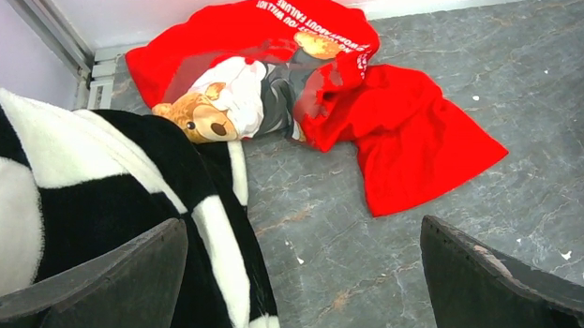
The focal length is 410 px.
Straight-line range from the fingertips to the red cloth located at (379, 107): 12.6 inches.
